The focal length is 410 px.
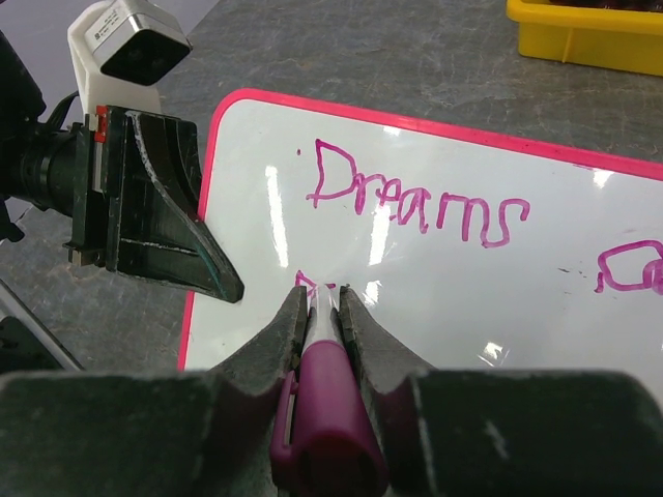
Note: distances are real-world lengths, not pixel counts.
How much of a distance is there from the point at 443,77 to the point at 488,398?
46.9cm

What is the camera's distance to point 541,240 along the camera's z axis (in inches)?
6.51

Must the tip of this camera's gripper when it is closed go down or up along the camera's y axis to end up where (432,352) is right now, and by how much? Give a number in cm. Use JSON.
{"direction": "down", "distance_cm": 3.1}

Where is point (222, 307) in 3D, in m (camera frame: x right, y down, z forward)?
(-0.067, 0.036, 0.252)

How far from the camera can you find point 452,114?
41.6 cm

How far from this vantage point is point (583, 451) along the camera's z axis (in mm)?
31

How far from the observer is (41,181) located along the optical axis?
10.03 inches

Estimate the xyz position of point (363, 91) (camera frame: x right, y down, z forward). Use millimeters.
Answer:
(39, -183, 470)

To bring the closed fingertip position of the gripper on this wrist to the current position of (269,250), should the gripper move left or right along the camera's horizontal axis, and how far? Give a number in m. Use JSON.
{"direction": "left", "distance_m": 0.031}

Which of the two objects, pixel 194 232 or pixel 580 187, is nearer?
pixel 580 187

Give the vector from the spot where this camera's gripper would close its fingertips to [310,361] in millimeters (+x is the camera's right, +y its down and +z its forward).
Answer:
(-2, 7, -58)

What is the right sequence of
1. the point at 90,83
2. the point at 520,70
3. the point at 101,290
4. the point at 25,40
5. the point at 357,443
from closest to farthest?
the point at 357,443 → the point at 90,83 → the point at 520,70 → the point at 101,290 → the point at 25,40

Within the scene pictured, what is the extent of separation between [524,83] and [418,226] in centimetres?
31.1

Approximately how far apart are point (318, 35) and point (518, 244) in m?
0.48

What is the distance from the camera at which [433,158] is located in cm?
18.2

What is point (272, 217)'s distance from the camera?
226mm

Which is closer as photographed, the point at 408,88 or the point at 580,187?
the point at 580,187

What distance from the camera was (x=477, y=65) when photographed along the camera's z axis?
43.5cm

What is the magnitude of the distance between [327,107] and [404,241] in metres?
0.08

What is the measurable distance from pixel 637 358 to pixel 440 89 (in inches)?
13.95

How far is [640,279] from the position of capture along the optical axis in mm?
151

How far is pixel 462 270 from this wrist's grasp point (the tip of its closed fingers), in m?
0.07

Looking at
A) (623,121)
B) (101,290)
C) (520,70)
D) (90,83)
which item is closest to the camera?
(90,83)

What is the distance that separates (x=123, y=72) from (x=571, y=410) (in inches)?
10.73

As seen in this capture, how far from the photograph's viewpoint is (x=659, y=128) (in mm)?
342

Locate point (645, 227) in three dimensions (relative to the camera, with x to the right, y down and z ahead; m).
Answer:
(0.118, -0.008, 0.149)

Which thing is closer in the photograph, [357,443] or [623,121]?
[357,443]
